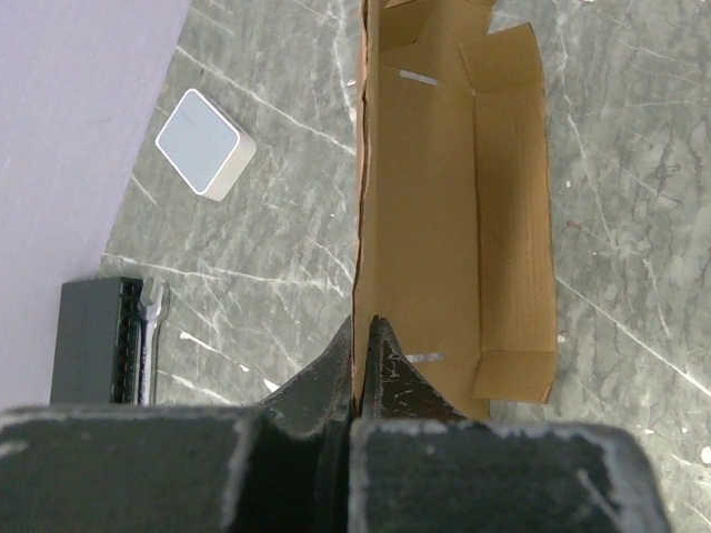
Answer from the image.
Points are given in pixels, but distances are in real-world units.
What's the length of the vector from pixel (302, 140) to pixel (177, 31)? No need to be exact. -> The distance is about 25cm.
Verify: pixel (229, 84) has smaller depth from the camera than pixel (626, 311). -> no
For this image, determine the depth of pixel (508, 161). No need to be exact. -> Somewhere near 31cm.
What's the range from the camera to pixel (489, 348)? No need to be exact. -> 31cm.
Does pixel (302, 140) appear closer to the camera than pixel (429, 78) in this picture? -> no
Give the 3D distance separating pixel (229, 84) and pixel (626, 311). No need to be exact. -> Approximately 41cm.
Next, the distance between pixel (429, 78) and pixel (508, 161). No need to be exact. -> About 7cm apart.
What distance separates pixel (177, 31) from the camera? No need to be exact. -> Pixel (177, 31) sits about 55cm away.
